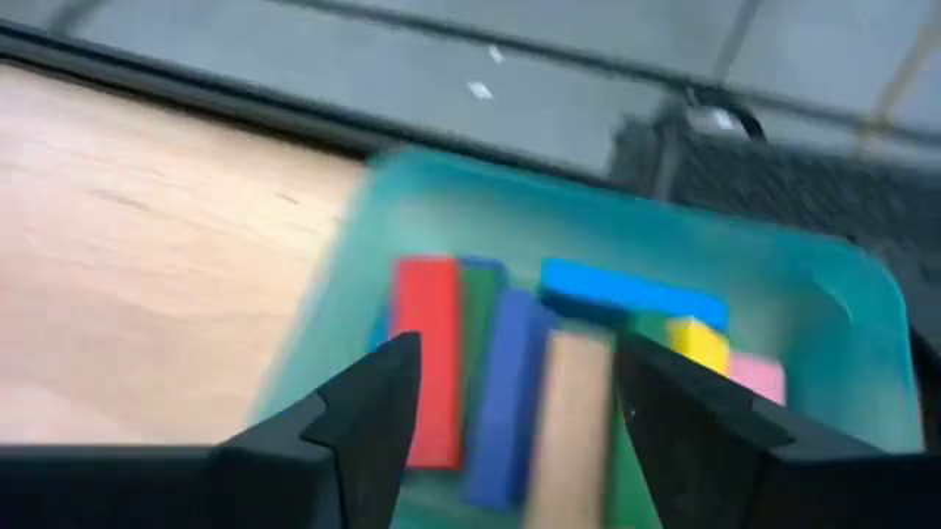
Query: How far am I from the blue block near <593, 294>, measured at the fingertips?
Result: 9.4 cm
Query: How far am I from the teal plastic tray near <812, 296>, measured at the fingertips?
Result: 13.6 cm
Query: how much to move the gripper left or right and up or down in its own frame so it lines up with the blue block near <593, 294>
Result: right 3.8 cm, down 2.3 cm
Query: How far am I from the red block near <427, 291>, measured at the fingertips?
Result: 7.5 cm
